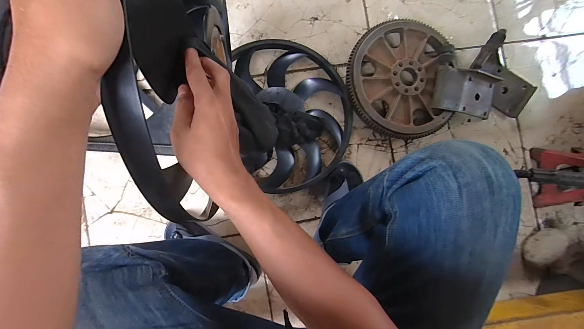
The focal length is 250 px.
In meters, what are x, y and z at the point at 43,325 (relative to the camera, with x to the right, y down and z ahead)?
(-0.153, 0.099, 0.152)

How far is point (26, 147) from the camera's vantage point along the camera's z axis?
13.6cm

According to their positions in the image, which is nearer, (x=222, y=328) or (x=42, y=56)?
(x=42, y=56)

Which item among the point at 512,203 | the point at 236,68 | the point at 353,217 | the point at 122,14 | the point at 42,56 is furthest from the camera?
the point at 236,68

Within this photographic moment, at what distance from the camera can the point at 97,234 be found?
0.605m

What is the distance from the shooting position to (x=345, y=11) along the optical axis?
0.692m

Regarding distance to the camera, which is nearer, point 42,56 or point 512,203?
point 42,56

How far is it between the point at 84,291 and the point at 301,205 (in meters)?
0.490

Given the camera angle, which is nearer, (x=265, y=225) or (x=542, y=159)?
(x=265, y=225)

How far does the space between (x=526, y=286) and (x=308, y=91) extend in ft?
2.660

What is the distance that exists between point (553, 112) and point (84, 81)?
3.419 ft

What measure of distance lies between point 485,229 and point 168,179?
0.301m

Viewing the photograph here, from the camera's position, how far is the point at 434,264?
25.2 cm

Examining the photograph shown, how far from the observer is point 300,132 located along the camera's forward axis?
0.612 m

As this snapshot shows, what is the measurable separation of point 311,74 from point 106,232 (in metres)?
0.657

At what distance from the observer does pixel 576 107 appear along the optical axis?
0.715 m

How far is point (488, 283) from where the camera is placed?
0.795ft

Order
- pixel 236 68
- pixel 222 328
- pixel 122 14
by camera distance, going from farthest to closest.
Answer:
pixel 236 68
pixel 222 328
pixel 122 14

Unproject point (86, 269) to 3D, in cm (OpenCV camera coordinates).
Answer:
(-18.7, 9.5, 22.4)

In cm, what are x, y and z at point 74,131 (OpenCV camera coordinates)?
(-14.1, -2.1, 16.0)

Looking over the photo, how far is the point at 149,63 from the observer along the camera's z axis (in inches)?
9.50

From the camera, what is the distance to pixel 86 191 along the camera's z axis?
0.606 meters
